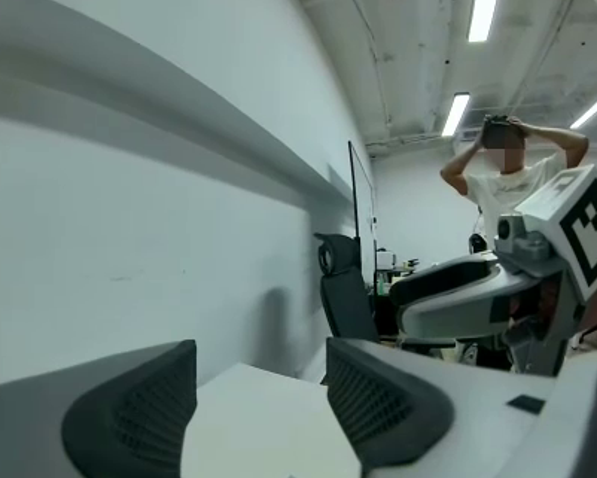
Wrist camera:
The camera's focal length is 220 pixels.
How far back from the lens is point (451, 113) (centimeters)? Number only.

277.9

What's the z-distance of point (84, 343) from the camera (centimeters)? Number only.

29.1

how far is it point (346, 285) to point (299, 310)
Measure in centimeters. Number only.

44.7

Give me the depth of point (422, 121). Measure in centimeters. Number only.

375.3

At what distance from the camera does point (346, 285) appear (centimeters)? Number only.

89.7

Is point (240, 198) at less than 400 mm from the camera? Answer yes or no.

No.

